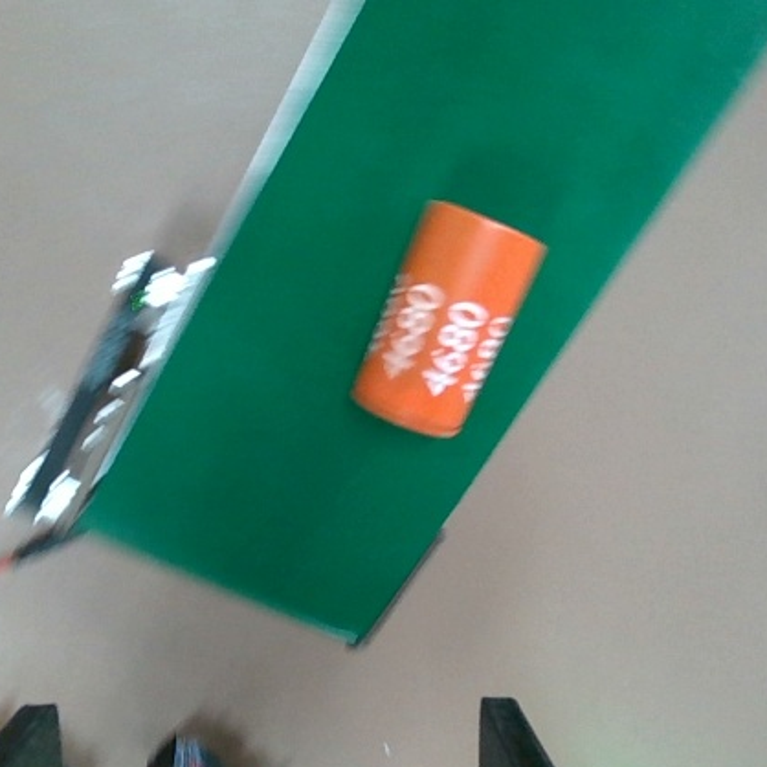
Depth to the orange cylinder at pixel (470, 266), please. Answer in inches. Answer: 10.3 in.
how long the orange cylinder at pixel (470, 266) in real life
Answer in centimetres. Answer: 8.4 cm.
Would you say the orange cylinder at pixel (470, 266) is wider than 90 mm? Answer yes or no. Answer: No.
